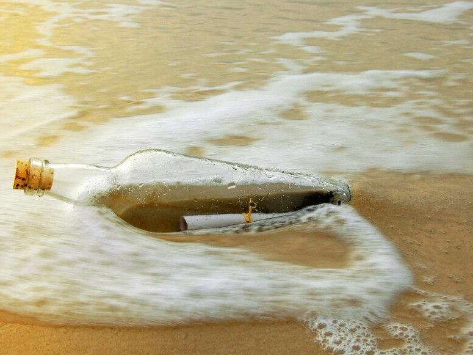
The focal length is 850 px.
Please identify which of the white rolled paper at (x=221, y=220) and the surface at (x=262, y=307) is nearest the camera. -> The surface at (x=262, y=307).
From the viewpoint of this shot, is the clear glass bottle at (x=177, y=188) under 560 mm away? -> no
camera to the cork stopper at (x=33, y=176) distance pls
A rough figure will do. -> The camera is 670 mm from the cork stopper at (x=33, y=176).
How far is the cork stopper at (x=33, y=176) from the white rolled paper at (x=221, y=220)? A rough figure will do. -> approx 157 mm
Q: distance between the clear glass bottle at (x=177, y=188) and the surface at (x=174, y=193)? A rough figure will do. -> Straight line: 6 mm.
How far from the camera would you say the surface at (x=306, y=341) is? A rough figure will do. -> I'd say 593 mm.
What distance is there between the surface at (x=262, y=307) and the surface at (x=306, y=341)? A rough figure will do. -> About 44 mm apart.
